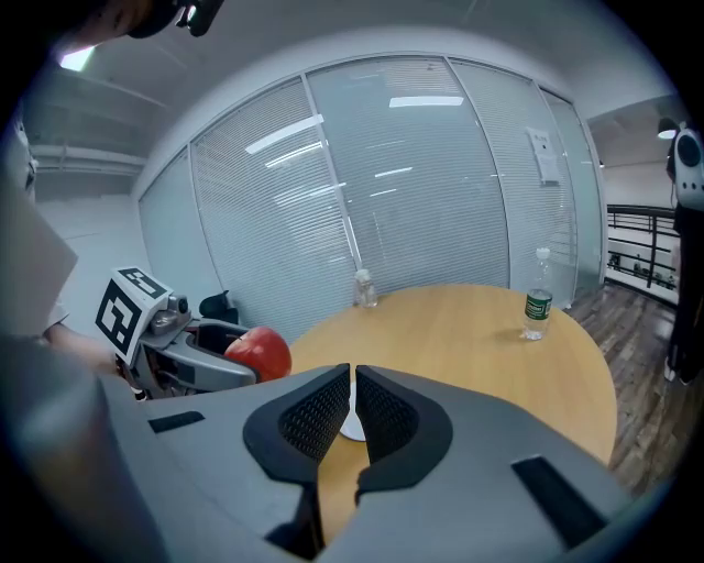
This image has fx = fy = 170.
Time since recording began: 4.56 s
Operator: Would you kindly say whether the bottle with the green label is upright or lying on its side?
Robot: It is upright
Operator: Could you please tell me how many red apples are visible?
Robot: One
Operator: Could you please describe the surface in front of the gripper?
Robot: A light wooden tabletop
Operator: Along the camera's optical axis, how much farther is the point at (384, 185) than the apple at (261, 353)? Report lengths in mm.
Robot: approx. 717 mm
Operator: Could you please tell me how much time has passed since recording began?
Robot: 4.56 s
